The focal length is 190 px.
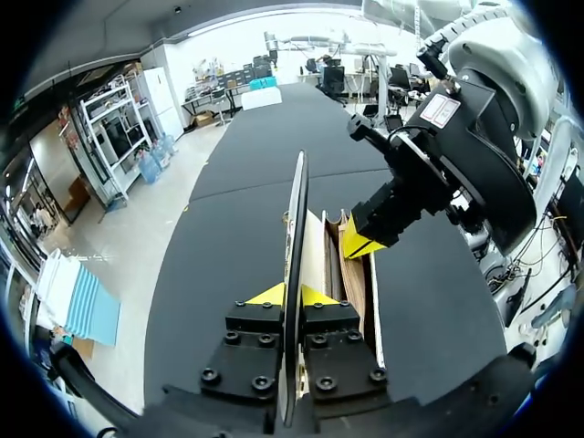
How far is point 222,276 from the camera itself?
34.3cm

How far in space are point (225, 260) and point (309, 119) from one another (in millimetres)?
815

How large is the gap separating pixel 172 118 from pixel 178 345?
5049 millimetres

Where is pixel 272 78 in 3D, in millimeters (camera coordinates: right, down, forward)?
(-228, -1612, 1827)

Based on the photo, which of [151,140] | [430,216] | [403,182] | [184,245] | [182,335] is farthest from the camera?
[151,140]

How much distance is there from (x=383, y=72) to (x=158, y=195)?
3.253 metres

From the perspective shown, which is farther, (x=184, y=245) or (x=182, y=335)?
(x=184, y=245)

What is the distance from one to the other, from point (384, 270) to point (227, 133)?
38.61 inches

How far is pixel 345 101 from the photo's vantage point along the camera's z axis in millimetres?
3963

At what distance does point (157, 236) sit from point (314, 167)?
180.2 centimetres

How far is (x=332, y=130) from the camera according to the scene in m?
0.755

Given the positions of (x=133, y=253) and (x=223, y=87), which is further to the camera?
(x=223, y=87)

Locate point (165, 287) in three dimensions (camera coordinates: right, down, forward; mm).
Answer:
(-272, 152, 331)

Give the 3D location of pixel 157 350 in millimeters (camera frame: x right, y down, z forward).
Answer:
(-255, 253, 231)

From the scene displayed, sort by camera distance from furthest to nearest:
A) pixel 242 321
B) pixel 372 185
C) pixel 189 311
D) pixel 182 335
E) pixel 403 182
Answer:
pixel 372 185, pixel 189 311, pixel 182 335, pixel 403 182, pixel 242 321

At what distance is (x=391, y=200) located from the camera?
0.431 ft

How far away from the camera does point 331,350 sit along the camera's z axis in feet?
0.200

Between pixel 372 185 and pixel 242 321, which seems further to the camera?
pixel 372 185

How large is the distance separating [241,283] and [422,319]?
325 mm

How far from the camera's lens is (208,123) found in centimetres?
436.4

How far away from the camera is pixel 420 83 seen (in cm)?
350.5

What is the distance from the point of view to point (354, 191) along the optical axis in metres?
0.464

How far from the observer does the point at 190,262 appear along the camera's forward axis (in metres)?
0.374
